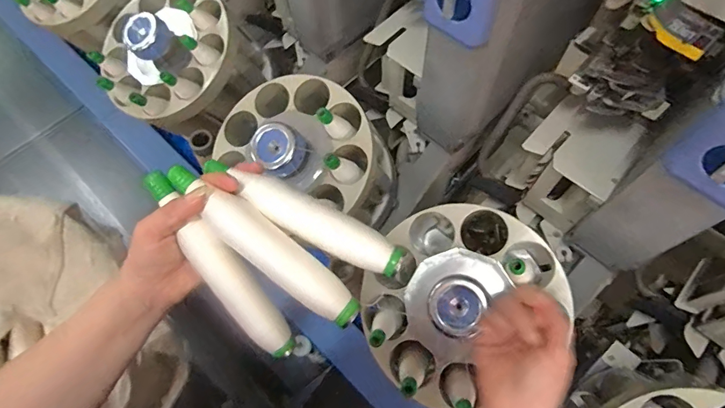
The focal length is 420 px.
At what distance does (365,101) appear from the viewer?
0.861 metres

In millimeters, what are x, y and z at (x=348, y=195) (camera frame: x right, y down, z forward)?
(-19, -11, 572)

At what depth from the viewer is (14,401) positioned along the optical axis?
0.317m

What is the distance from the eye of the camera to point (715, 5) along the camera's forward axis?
34.8 cm

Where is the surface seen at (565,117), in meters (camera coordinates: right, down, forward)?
(0.304, -0.129, 0.629)

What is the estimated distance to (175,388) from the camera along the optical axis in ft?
1.811

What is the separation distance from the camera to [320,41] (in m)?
0.779

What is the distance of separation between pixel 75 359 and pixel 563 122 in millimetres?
653

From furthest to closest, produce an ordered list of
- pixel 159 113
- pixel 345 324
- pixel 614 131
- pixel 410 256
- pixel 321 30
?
pixel 321 30 → pixel 159 113 → pixel 614 131 → pixel 410 256 → pixel 345 324

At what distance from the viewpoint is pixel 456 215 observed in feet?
1.747

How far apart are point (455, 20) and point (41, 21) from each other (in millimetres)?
784

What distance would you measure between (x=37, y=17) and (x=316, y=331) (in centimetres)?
81.6

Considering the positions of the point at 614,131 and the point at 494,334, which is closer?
the point at 494,334

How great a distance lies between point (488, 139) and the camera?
757mm

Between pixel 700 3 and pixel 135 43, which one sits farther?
pixel 135 43

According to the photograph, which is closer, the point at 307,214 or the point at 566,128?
the point at 307,214

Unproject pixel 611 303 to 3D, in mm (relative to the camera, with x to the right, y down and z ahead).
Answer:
(527, 209, 887)

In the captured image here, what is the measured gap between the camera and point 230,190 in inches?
14.21

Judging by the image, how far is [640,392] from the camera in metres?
0.466

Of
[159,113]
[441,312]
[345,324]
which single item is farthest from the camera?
[159,113]

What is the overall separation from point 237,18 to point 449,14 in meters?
0.661

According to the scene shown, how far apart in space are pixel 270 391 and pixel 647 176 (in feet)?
3.165

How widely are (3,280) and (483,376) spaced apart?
0.616 meters
